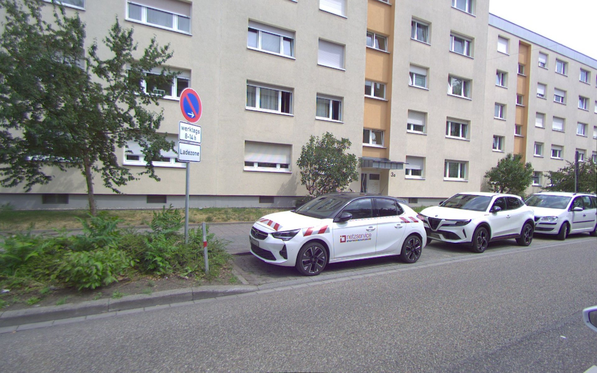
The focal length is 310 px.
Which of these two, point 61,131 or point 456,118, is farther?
point 456,118

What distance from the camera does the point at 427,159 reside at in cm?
2001

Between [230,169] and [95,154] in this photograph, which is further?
[230,169]

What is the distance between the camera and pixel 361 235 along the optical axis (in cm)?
602

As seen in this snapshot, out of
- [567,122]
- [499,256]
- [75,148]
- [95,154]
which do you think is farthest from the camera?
[567,122]

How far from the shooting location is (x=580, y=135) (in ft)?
112

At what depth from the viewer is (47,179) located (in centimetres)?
949

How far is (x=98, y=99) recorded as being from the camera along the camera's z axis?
9832mm

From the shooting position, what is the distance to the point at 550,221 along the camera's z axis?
10.7 meters

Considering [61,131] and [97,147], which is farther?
[97,147]

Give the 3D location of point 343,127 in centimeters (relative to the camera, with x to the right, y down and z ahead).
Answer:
(233, -323, 1692)

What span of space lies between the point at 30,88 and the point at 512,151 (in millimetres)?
34731

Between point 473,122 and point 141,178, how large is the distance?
2150cm

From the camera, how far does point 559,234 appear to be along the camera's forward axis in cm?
1086

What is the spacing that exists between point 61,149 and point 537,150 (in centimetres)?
3786

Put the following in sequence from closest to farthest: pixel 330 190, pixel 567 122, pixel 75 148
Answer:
pixel 75 148
pixel 330 190
pixel 567 122

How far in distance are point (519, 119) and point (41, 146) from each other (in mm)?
35467

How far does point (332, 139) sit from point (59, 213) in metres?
11.1

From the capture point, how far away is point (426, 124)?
1981cm

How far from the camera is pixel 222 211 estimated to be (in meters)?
12.2

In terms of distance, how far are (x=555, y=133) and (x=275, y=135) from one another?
107ft

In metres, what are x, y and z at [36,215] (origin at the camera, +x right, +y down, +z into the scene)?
(-8.17, 0.79, 9.48)

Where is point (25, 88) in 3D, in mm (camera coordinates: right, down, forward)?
(-6408, -2245, 7135)
